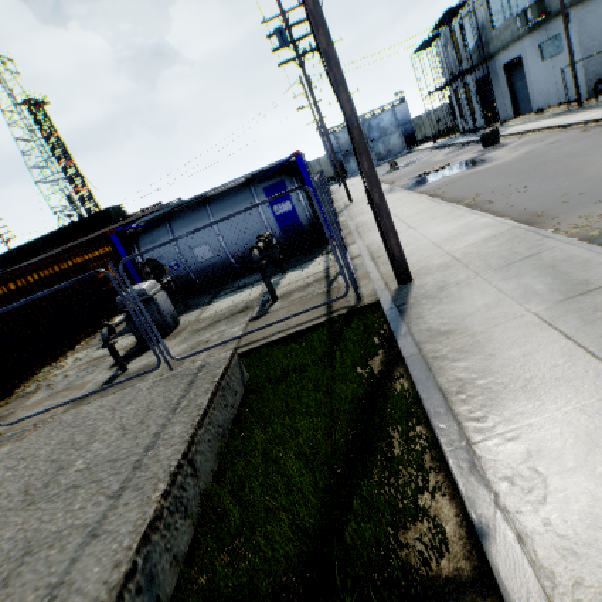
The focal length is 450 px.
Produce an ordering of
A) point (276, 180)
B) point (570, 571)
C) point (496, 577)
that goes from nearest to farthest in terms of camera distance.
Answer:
1. point (570, 571)
2. point (496, 577)
3. point (276, 180)

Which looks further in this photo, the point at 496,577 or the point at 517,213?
the point at 517,213

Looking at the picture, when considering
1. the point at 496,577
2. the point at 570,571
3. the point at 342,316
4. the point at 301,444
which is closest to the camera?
the point at 570,571

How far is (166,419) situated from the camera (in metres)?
5.06

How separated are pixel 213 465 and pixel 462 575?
2.76 metres

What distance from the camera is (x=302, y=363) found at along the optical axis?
20.9 ft

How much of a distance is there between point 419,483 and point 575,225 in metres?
6.27

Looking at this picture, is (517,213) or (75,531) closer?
(75,531)

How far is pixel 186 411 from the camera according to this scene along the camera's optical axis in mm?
5059

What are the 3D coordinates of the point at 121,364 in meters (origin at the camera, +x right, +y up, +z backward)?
(-3.85, -1.42, -10.03)

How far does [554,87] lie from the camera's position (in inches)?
1138

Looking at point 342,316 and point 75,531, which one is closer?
point 75,531

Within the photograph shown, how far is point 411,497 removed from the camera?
11.0 feet

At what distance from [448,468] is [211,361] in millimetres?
3823

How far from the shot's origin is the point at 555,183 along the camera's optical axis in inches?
440

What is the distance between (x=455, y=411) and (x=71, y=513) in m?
3.45

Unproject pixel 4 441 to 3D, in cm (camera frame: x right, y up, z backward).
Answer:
(-434, -210, -689)

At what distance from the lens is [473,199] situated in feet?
44.0

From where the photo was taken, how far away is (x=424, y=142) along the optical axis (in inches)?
2352

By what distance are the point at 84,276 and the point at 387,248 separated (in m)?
5.25

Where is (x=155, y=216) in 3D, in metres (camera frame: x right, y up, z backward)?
(-5.04, 2.89, -16.60)

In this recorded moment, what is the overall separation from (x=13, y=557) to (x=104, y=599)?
4.75 feet

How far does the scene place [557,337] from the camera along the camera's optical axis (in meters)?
4.27
